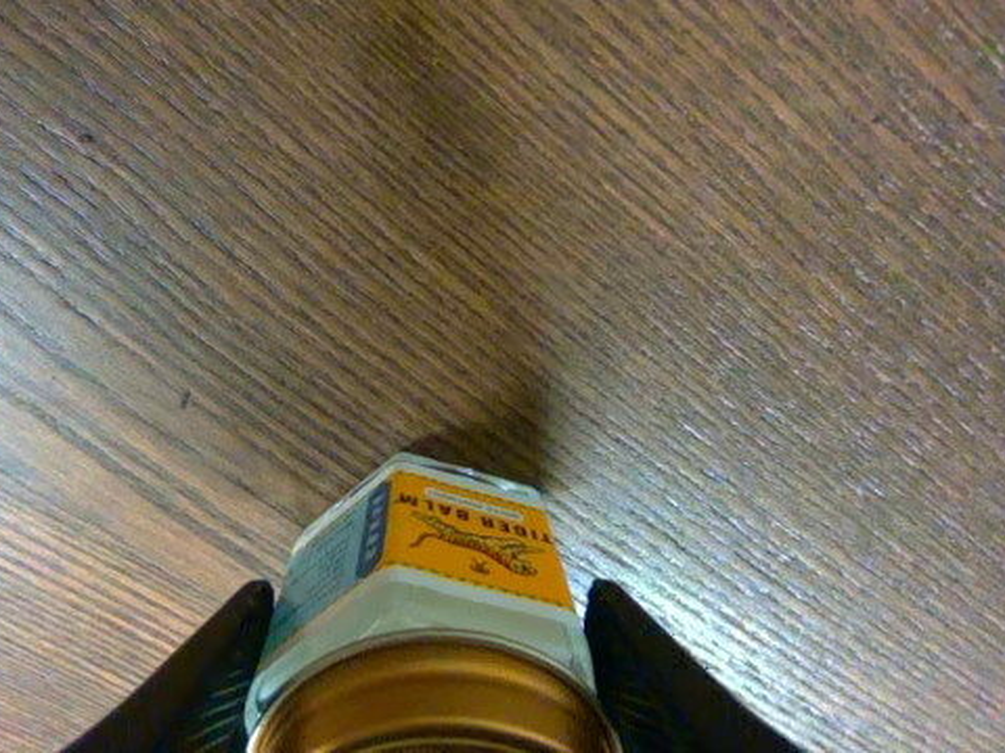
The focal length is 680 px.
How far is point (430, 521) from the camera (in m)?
0.087
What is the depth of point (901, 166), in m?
0.095
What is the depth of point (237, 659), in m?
0.075
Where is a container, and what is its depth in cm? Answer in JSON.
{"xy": [426, 657], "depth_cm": 6.8}
